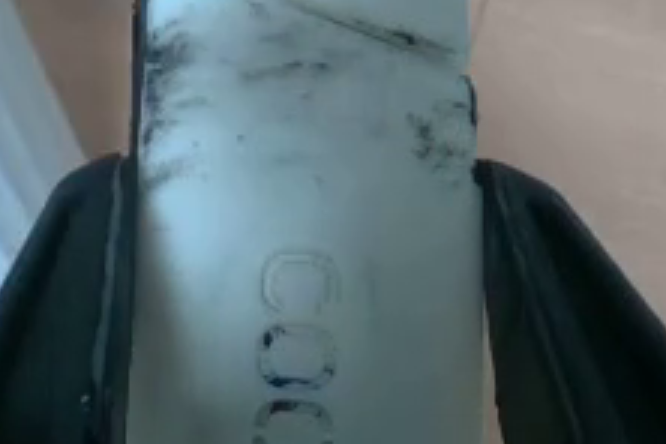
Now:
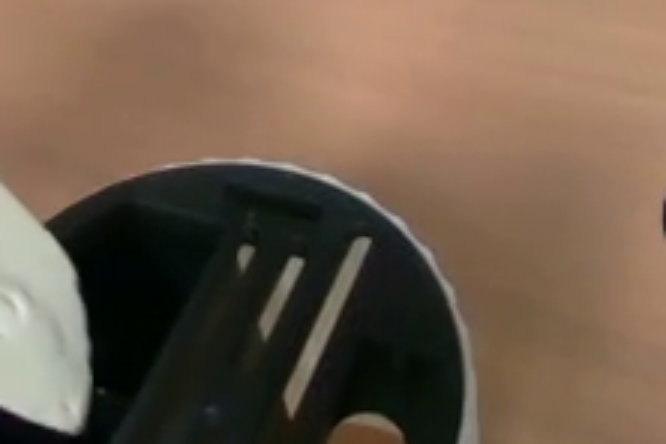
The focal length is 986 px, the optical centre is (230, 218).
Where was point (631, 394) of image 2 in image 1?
hidden
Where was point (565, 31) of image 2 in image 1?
out of view
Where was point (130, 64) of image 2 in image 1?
out of view
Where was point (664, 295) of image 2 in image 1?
out of view
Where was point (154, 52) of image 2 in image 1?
out of view
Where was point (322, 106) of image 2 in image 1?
out of view
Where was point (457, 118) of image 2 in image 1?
out of view
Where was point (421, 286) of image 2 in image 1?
out of view
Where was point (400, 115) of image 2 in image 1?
out of view
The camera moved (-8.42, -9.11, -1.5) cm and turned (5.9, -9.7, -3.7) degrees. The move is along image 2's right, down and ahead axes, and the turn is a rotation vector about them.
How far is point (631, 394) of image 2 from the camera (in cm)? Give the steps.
Same point in image 1: hidden, so can't triangulate
Estimated depth ≈ 44.9 cm
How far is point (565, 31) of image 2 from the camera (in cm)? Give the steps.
Same point in image 1: out of view, so can't triangulate
Estimated depth ≈ 59.0 cm
